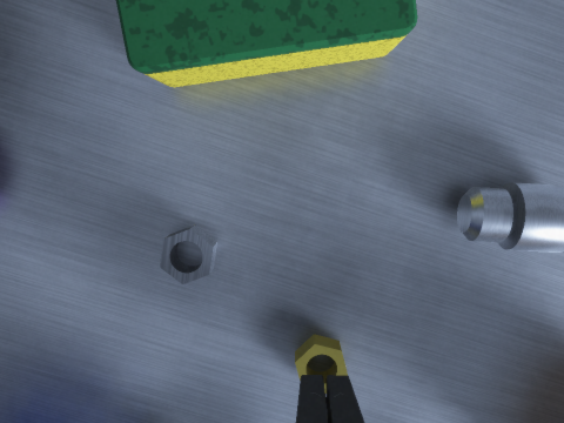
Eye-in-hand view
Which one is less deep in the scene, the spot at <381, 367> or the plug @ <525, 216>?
plug @ <525, 216>
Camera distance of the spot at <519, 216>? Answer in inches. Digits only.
5.2
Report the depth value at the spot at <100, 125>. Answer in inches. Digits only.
5.9
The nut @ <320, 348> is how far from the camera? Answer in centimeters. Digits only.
15.0
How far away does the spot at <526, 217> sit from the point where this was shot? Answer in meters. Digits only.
0.130
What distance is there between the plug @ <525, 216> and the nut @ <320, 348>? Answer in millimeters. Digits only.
76
